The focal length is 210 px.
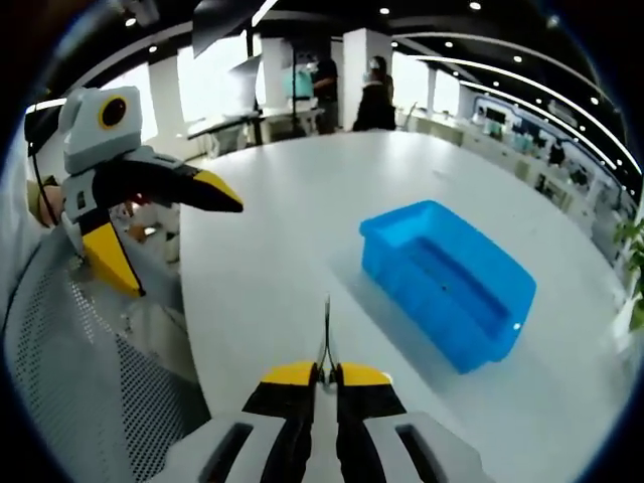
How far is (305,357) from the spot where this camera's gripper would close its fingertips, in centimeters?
4.2

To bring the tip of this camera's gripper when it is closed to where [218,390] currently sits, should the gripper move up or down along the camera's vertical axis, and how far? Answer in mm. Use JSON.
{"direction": "down", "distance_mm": 45}

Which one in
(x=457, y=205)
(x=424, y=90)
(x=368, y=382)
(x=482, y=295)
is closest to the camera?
(x=368, y=382)

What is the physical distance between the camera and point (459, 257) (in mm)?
221

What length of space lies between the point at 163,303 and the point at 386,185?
40.7 cm

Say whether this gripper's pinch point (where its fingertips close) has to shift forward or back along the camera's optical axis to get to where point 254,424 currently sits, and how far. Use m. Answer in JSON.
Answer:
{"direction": "back", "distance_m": 0.077}

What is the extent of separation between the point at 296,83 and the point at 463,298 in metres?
1.92

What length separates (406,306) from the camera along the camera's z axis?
7.20 inches

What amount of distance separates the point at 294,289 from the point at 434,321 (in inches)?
5.29

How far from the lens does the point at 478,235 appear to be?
0.19 m

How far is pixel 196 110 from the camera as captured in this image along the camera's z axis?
2.52 meters

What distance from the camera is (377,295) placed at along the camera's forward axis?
0.20 m

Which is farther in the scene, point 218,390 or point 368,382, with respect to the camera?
point 218,390

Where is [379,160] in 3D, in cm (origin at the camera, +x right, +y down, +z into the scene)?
(14.6, -25.5, 50.2)

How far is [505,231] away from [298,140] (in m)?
0.69

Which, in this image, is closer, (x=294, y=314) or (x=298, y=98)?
(x=294, y=314)

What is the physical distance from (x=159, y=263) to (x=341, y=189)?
31.0 centimetres

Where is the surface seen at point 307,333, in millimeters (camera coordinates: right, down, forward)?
(-14, 65, 174)

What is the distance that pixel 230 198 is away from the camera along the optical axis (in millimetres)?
147

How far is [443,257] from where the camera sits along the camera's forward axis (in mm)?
236

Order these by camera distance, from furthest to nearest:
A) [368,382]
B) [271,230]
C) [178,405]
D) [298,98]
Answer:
[298,98] > [271,230] > [178,405] > [368,382]

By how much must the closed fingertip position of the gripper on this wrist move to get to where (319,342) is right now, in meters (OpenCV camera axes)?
(-0.008, 0.009, 0.043)

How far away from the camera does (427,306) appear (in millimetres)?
156

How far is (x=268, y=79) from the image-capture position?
270.7 centimetres

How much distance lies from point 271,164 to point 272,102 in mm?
3731

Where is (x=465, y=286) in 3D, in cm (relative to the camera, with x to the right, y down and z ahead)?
(16.1, 3.2, 20.3)

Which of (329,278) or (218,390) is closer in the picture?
(218,390)
